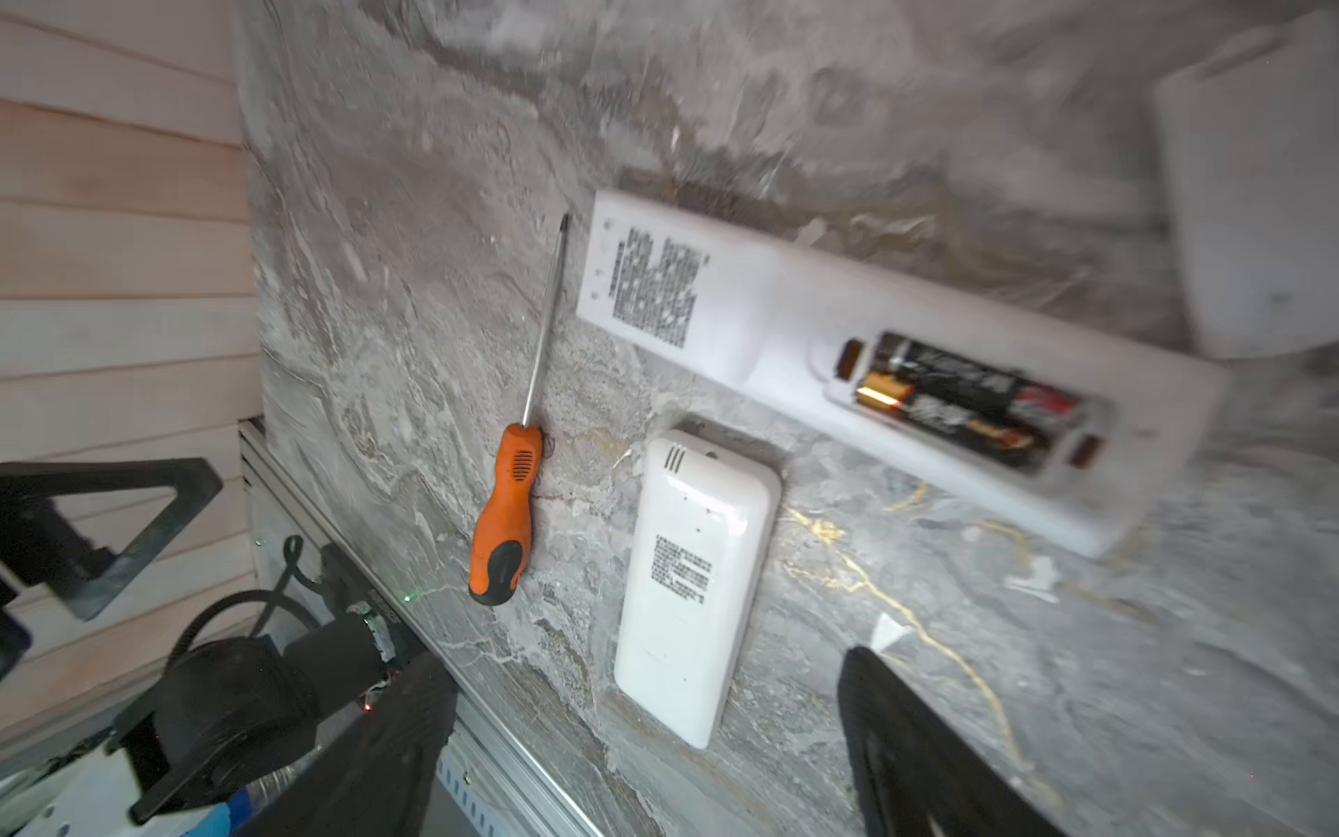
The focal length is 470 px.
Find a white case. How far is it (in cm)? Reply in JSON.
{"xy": [708, 492], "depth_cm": 17.4}
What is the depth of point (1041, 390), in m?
0.11
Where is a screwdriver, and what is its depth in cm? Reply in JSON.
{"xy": [499, 553], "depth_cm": 24.7}
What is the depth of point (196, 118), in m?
0.41
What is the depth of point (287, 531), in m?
0.51
